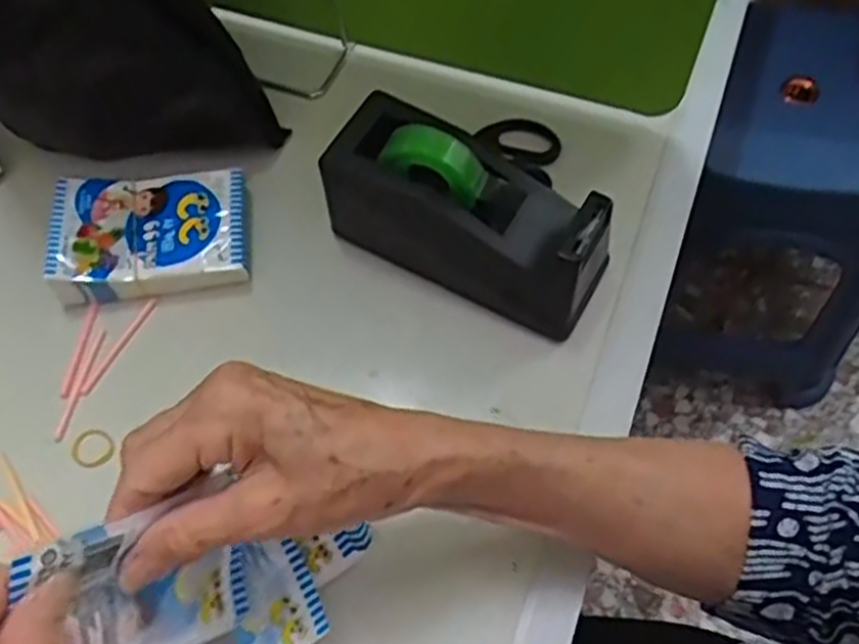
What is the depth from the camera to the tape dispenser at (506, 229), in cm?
41.6
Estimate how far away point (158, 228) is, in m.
0.432
